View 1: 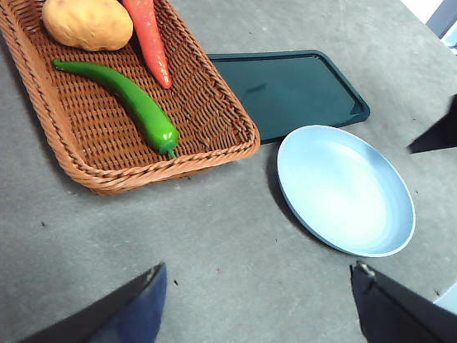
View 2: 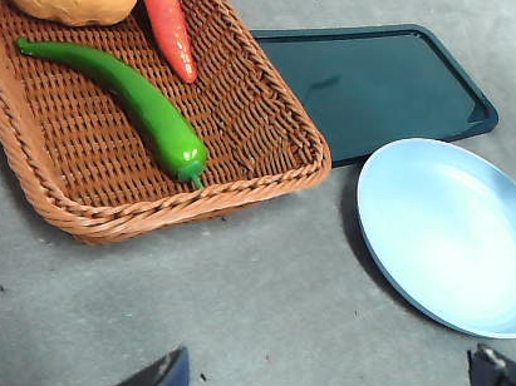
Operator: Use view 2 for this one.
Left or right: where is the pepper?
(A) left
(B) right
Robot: A
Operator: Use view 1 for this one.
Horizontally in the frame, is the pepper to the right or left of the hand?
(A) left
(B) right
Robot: A
